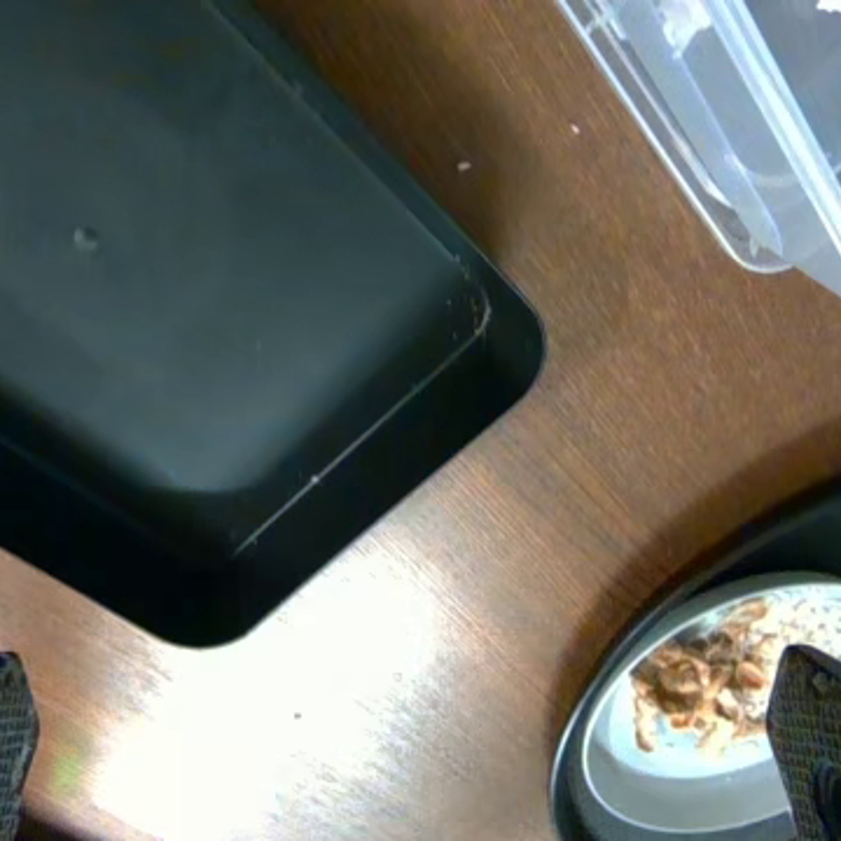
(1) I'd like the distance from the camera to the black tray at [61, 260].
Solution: 26.2cm
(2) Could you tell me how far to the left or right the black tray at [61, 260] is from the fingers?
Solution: left 12.0cm
